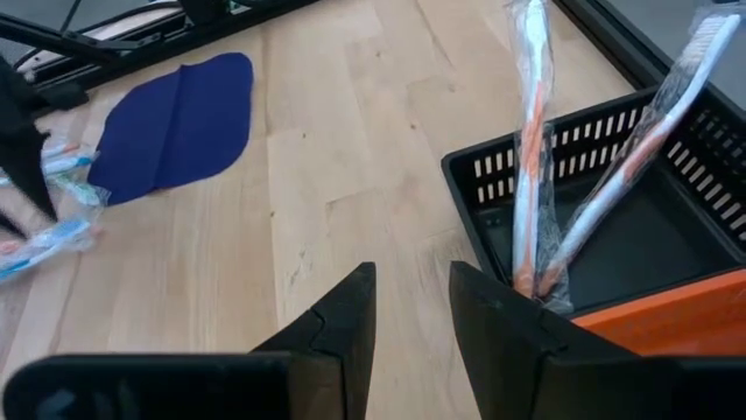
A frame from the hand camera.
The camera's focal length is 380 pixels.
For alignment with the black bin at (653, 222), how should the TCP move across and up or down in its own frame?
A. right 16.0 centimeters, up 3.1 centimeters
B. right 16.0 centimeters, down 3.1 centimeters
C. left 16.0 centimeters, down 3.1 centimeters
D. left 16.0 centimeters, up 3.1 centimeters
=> B.
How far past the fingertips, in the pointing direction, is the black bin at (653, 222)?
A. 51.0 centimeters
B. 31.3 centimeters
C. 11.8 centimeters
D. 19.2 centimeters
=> C.
